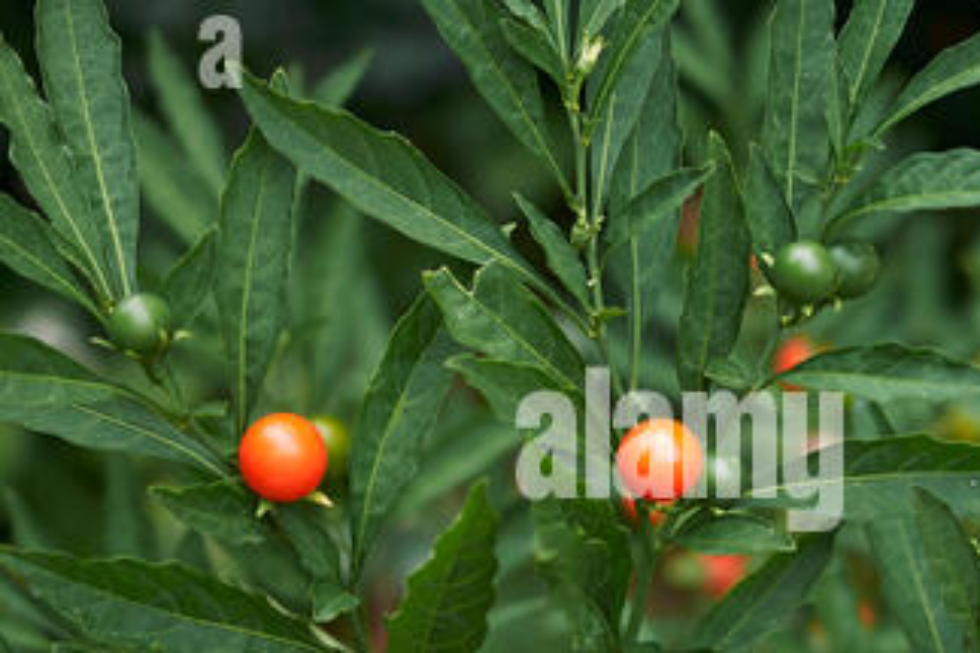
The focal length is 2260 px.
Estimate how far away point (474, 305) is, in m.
0.358
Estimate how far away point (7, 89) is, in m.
0.369
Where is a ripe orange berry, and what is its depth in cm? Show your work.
Location: (659, 460)
Endpoints: (620, 472), (702, 447)
Apparent span = √((702 − 620)² + (472 − 447)²) = 86 px
True span ≈ 1.4 cm
Depth = focal length × true span ÷ apparent span = 2260 × 1.4 ÷ 86 = 36.8 cm
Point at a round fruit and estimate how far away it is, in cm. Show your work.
Location: (283, 457)
Endpoints: (256, 423), (310, 493)
Apparent span = √((310 − 256)² + (493 − 423)²) = 88 px
True span ≈ 1.5 cm
Depth = focal length × true span ÷ apparent span = 2260 × 1.5 ÷ 88 = 38.5 cm
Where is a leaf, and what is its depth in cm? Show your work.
Location: (253, 265)
Endpoints: (244, 429), (262, 138)
Apparent span = √((262 − 244)² + (429 − 138)²) = 292 px
True span ≈ 4.9 cm
Depth = focal length × true span ÷ apparent span = 2260 × 4.9 ÷ 292 = 37.9 cm
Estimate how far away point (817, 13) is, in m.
0.366
